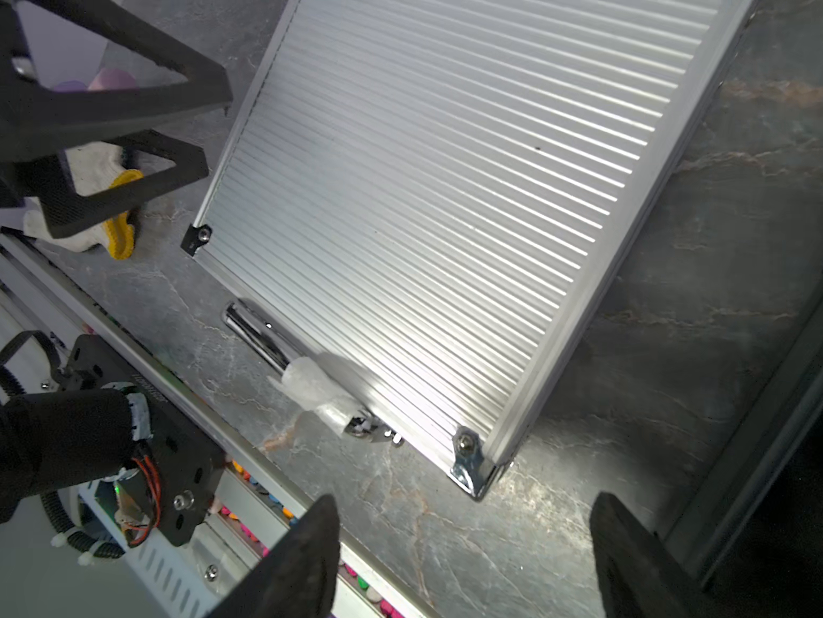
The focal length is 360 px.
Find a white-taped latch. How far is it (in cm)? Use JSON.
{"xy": [319, 396], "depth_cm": 14.0}
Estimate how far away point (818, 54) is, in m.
0.162
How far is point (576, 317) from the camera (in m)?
0.125
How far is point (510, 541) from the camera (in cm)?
18.6
